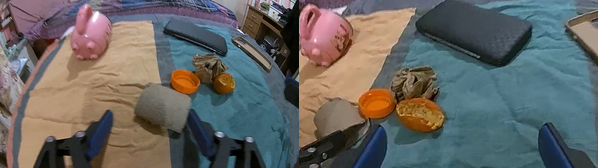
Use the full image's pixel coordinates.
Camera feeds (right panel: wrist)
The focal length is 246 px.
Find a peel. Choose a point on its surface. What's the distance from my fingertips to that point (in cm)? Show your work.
Where the fingertips would meet: pixel (463, 127), depth ≈ 12.9 cm
Peel: pixel (421, 114), depth ≈ 21.1 cm
Forward = object depth − fingertip depth = 21.1 − 12.9 = 8.2 cm
Right of the fingertips ≈ -3.6 cm
Down from the fingertips ≈ 1.1 cm
Distance = √(forward² + right² + down²) = √(8.2² + (-3.6)² + 1.1²) = 9.0 cm
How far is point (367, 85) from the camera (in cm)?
28.9
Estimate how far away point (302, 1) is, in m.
1.14
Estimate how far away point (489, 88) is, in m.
0.25
